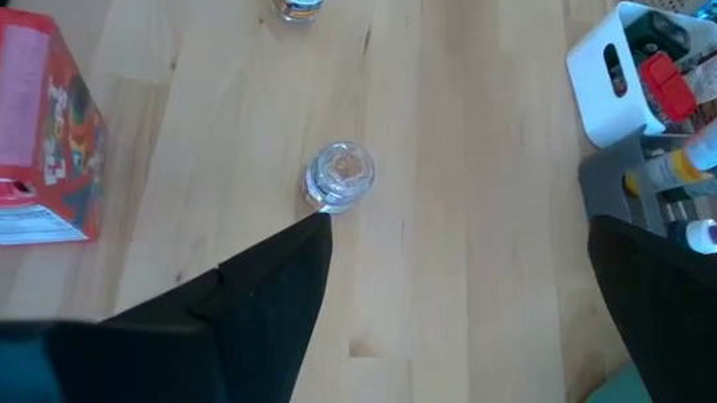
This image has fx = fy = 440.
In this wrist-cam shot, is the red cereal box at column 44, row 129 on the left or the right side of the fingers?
left
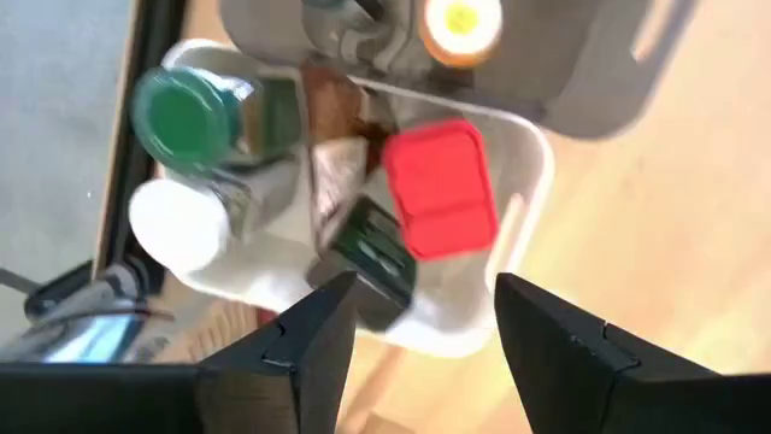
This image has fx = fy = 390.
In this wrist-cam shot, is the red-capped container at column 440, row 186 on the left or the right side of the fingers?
right
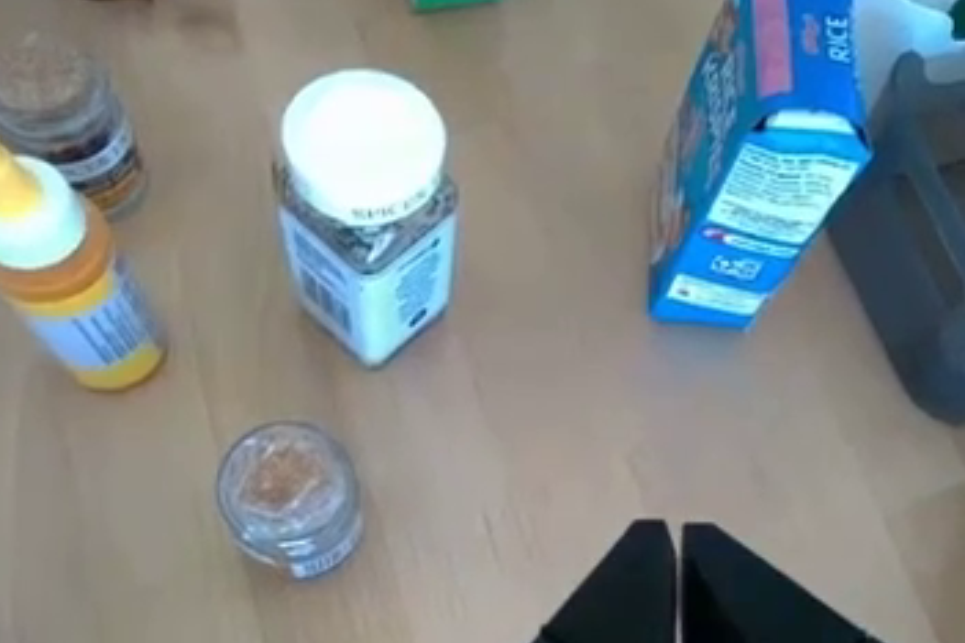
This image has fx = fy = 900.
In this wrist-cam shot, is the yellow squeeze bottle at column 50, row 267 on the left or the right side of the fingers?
left
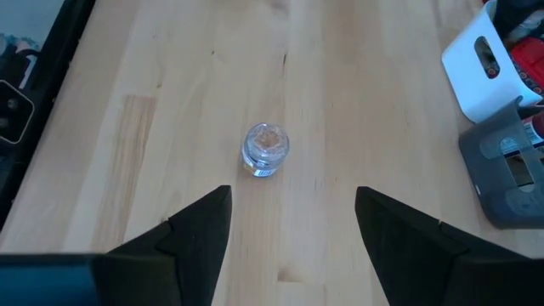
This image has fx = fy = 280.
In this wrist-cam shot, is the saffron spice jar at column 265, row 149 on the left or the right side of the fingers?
left
